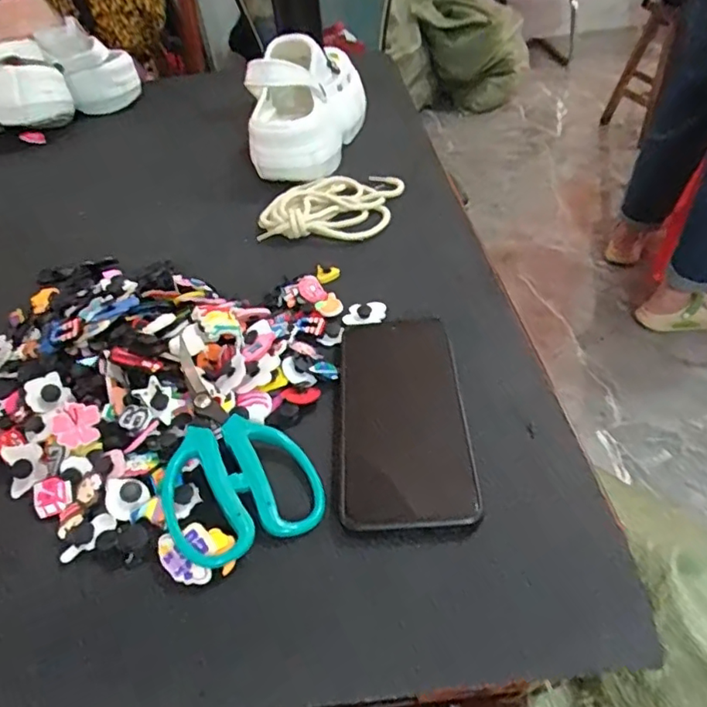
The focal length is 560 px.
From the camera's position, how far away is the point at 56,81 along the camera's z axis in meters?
0.790

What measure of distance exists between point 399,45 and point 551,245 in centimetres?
130.8

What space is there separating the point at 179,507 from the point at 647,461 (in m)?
1.177

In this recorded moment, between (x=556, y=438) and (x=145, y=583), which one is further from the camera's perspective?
(x=556, y=438)

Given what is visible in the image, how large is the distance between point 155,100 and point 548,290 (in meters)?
1.200

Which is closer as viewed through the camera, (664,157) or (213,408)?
(213,408)

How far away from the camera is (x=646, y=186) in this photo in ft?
5.006

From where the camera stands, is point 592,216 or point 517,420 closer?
point 517,420

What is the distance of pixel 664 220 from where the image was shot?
1604mm

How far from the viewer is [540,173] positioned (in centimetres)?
220.2

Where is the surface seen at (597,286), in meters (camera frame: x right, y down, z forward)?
(0.739, -0.203, 1.682)

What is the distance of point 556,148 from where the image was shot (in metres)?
2.418

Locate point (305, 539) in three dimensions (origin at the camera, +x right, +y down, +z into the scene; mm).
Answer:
(-26, 101, 302)

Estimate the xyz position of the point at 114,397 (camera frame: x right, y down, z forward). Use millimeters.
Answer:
(-156, 29, 364)

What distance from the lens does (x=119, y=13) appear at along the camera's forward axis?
0.943m

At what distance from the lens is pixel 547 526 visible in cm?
29.1

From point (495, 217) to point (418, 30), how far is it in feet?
3.491

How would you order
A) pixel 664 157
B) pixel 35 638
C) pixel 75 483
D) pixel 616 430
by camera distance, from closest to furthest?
pixel 35 638 → pixel 75 483 → pixel 616 430 → pixel 664 157

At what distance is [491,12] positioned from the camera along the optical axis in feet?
7.699

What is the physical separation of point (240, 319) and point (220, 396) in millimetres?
75

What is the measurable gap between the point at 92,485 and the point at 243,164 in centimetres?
43.1

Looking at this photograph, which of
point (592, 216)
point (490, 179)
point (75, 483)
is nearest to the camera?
point (75, 483)

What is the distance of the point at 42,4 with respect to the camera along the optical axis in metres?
0.840
